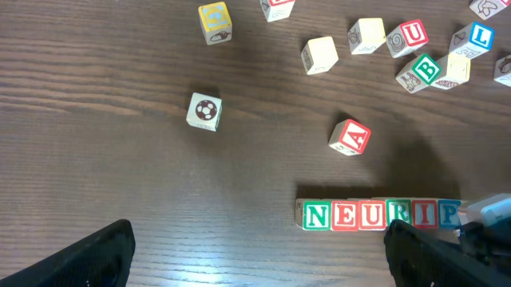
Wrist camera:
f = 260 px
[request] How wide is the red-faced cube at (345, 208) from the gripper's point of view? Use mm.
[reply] 27 millimetres
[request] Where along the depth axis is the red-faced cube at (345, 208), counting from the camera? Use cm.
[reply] 26.8 centimetres
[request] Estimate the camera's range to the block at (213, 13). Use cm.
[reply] 27.8 centimetres
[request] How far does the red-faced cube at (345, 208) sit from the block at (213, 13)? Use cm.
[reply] 25.0 centimetres
